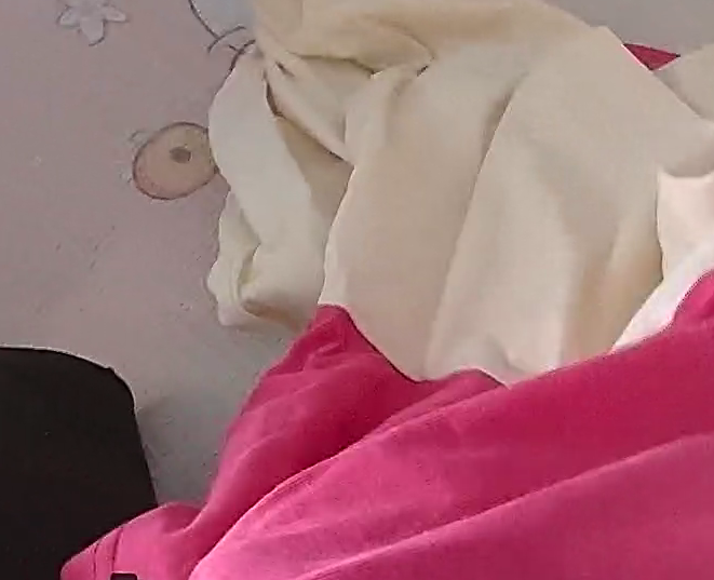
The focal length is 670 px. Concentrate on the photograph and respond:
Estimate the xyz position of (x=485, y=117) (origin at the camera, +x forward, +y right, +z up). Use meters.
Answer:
(0.296, 0.061, 0.079)

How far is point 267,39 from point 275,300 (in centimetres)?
23.9

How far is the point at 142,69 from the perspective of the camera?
1.547 ft

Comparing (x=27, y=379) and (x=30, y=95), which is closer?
(x=27, y=379)

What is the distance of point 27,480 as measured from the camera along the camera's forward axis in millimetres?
191

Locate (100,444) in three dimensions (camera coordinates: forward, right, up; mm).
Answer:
(247, -101, -61)

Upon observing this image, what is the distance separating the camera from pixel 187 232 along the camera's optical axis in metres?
0.43

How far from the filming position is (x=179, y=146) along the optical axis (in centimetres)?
47.1

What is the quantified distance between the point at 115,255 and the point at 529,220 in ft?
1.01

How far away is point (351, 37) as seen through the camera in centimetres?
41.1

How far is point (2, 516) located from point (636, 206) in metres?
0.24

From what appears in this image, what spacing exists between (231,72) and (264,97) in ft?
0.37

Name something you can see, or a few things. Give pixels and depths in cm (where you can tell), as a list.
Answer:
- pink garment (530, 503)
- cream garment (487, 169): 27.9 cm

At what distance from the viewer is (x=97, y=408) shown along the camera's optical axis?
27.1 centimetres

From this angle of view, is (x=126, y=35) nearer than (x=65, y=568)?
No

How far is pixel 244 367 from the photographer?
0.33m

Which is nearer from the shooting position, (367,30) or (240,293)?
(240,293)

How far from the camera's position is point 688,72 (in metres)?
0.27
